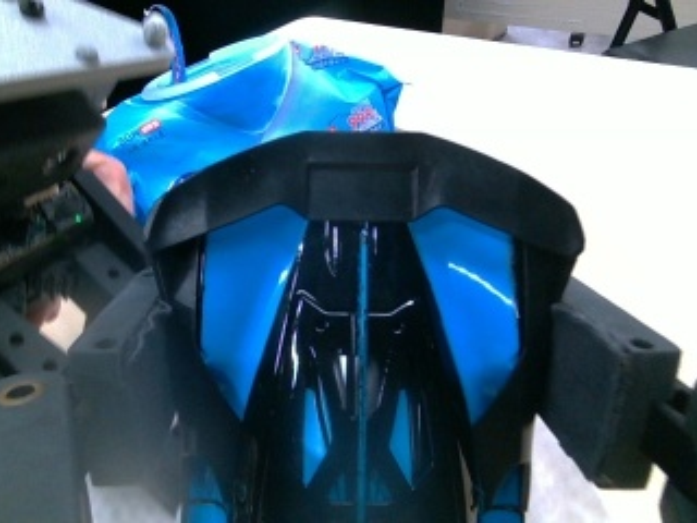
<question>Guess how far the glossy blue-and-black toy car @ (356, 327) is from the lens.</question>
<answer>It's 8.0 cm away.</answer>
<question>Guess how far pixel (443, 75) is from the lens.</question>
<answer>It's 42.7 cm away.</answer>
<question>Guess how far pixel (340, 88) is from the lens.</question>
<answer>It's 32.1 cm away.</answer>
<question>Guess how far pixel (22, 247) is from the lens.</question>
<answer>It's 11.2 cm away.</answer>
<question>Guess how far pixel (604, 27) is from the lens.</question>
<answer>It's 171.8 cm away.</answer>
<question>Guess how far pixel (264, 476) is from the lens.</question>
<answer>It's 8.3 cm away.</answer>
